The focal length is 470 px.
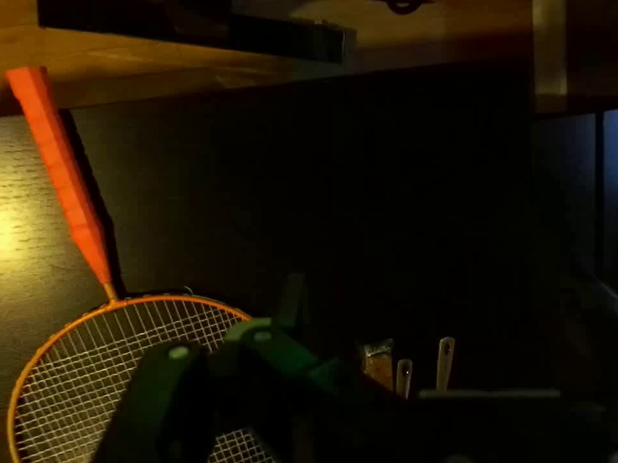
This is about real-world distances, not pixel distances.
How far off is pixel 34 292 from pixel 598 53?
4.277 feet

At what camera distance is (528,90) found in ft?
1.742

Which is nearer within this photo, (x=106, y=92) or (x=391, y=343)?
(x=391, y=343)

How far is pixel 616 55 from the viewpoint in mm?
1096

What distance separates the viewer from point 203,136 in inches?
18.85

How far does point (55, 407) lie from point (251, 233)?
0.879 ft

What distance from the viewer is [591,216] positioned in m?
0.952

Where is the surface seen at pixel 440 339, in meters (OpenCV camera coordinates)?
(0.165, 0.136, 0.579)

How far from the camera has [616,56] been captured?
3.595ft

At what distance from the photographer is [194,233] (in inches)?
19.58

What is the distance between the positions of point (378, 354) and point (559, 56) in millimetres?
1122

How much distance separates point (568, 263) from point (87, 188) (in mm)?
915

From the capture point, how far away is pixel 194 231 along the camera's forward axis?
1.629 feet

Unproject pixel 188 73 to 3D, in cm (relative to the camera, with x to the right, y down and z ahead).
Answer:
(-28.7, -37.9, 116.1)

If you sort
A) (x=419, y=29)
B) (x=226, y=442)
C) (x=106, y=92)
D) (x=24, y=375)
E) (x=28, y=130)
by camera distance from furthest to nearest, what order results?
(x=419, y=29) → (x=106, y=92) → (x=226, y=442) → (x=24, y=375) → (x=28, y=130)

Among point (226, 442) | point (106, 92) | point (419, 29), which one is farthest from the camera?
point (419, 29)

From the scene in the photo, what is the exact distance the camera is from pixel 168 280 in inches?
19.80

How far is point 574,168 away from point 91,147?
2.854 ft

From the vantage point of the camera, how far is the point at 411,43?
131.4 centimetres

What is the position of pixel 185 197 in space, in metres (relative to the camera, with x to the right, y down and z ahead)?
(-0.124, -0.035, 0.488)

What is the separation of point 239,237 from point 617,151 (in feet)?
2.776

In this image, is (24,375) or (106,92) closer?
(24,375)

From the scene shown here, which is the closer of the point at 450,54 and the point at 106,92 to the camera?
the point at 106,92
